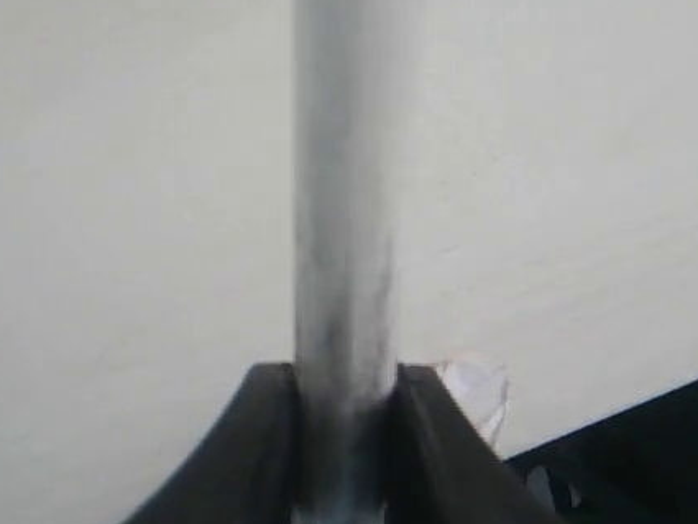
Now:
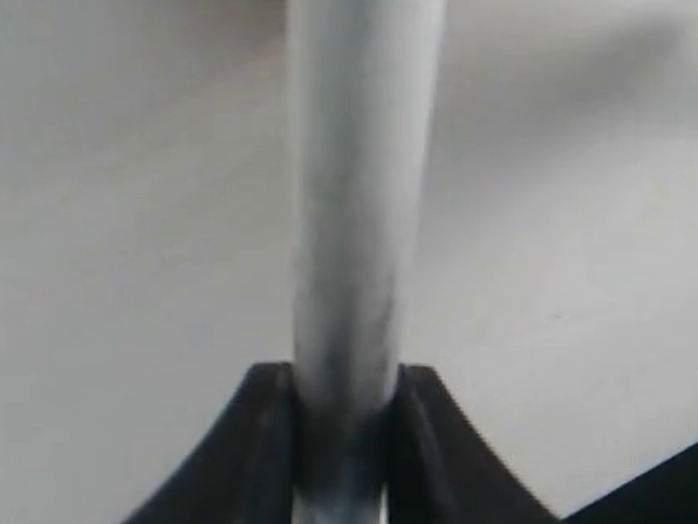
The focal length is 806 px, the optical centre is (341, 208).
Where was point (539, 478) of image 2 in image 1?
[664, 344]
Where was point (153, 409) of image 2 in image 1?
[122, 240]
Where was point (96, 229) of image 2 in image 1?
out of view
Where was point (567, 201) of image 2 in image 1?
out of view
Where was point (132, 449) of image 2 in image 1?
[94, 291]
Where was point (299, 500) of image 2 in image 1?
moved
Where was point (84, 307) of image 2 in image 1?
[2, 89]
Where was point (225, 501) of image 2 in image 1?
on the gripper
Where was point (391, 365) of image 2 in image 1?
moved
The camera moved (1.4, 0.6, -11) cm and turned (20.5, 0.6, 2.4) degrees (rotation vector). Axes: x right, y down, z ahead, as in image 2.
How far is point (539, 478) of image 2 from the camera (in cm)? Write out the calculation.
Match in image 1: (664, 344)
Lens distortion: small
Without the rotation = (664, 344) rotated by (-20.5, -0.6, -2.4) degrees = (710, 657)
Parallax in y = 657 - 478 = 179 px
Pixels from centre = 657 - 208 = 449 px
Depth = (focal length * move down - pixels from centre * move ahead) / parallax = (806 * 0.6 - 449 * (-11)) / 179 = (483.6 - (-4939)) / 179 = 5422.6 / 179 = 30.3 cm
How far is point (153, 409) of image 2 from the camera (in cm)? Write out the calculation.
Match in image 1: (122, 240)
Lens distortion: small
Without the rotation = (122, 240) rotated by (-20.5, -0.6, -2.4) degrees = (102, 558)
Parallax in y = 558 - 409 = 149 px
Pixels from centre = 558 - 208 = 350 px
Depth = (focal length * move down - pixels from centre * move ahead) / parallax = (806 * 0.6 - 350 * (-11)) / 149 = (483.6 - (-3850)) / 149 = 4333.6 / 149 = 29.1 cm
